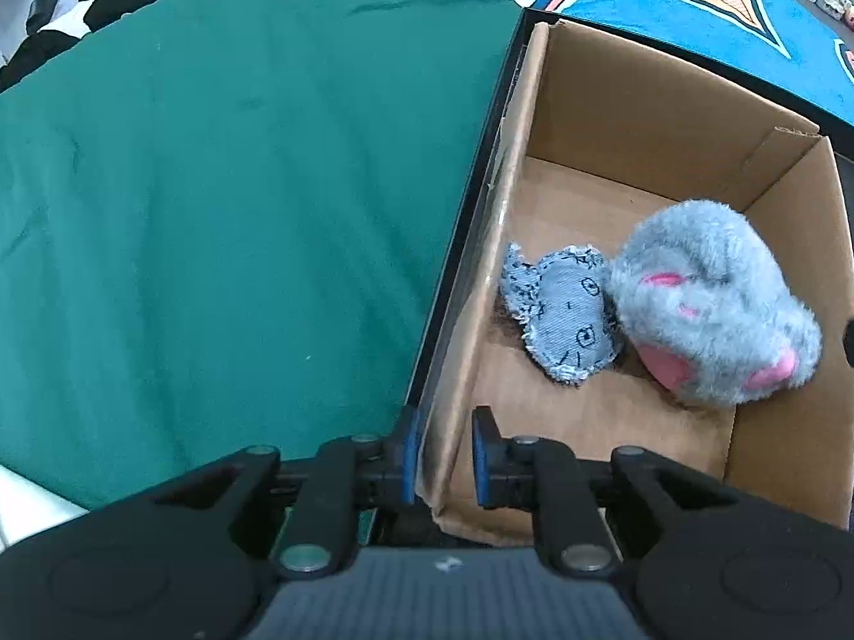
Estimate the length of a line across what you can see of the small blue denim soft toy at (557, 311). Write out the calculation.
Physical span: about 5.8 cm
Opposite edges: (547, 254), (572, 385)
Span in pixels = sqrt((572 - 547)^2 + (385 - 254)^2) = 133 px
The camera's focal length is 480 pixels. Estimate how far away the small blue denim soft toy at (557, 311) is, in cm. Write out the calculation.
Depth = focal length * physical span / span in pixels = 480 * 5.8 / 133 = 20.9 cm
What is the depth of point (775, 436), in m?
0.158
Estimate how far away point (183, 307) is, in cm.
22.9
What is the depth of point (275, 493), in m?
0.085
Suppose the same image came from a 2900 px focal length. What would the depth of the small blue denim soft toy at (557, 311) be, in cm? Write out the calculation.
Depth = focal length * physical span / span in pixels = 2900 * 5.8 / 133 = 126.5 cm
